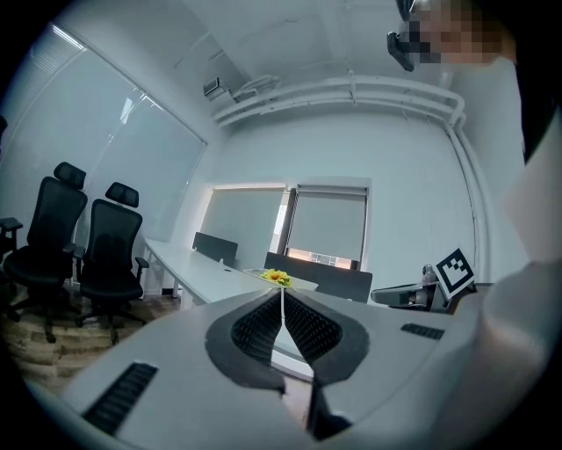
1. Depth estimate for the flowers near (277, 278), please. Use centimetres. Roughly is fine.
65 centimetres
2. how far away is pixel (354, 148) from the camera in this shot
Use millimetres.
1092 millimetres
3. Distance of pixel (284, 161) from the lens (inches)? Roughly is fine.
54 inches
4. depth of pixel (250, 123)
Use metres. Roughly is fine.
1.94 metres
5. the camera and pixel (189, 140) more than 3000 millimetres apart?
Nope
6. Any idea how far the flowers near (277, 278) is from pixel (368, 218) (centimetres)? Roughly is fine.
91 centimetres
